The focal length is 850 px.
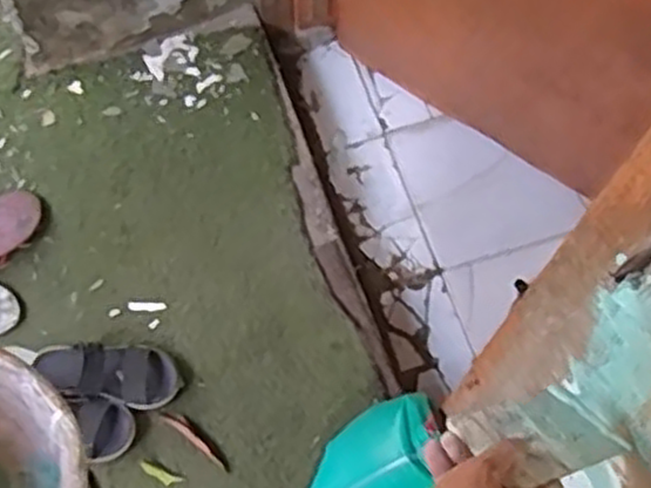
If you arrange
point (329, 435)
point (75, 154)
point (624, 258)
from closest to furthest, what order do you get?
point (624, 258), point (329, 435), point (75, 154)

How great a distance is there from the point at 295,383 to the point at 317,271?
0.654ft

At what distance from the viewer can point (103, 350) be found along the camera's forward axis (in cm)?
136.9

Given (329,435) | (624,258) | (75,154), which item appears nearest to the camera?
(624,258)

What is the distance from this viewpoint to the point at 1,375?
0.736 meters

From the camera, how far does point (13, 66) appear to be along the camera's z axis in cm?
165.0

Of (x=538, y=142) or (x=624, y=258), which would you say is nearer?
(x=624, y=258)

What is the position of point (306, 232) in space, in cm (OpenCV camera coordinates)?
(-3.3, -2.0, 148.9)

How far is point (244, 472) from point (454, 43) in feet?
2.659

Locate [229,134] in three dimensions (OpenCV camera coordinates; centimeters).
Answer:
(-17.7, -20.2, 154.8)

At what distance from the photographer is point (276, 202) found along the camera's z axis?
151.3 cm

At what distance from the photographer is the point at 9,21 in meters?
1.639

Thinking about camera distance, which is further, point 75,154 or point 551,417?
point 75,154

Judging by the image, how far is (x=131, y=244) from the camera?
1491 mm

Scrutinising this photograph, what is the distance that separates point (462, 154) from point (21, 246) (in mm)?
839

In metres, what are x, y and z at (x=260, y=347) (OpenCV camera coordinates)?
(-0.107, 0.173, 1.403)

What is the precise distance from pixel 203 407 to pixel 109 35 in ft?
2.404

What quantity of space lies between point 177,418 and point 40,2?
74.8 cm

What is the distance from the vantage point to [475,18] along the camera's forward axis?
55.45 inches

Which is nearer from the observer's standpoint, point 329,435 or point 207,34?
point 329,435

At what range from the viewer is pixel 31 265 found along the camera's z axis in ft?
4.876

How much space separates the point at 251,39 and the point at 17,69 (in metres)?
0.470

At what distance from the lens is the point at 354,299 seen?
1451mm
